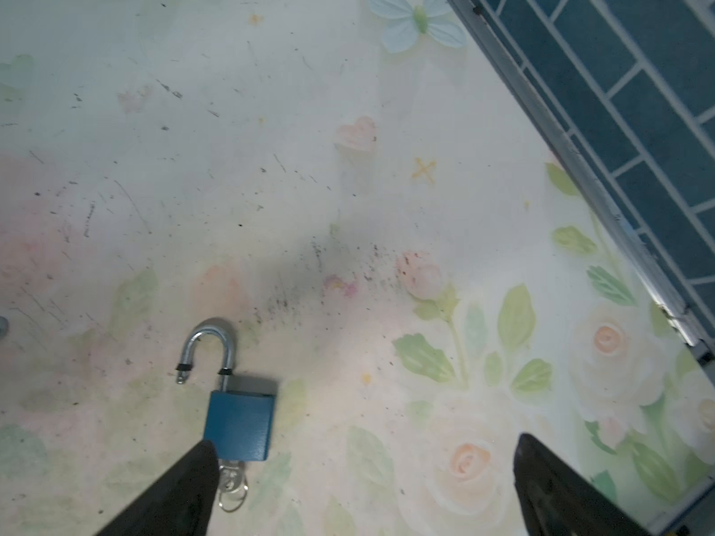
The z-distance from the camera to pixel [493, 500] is 21.6 cm.
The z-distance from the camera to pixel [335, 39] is 30.0 cm.
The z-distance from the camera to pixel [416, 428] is 22.4 cm.
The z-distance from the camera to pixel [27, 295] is 22.9 cm.
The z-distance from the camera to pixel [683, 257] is 29.3 cm.
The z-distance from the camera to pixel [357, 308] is 24.2 cm.
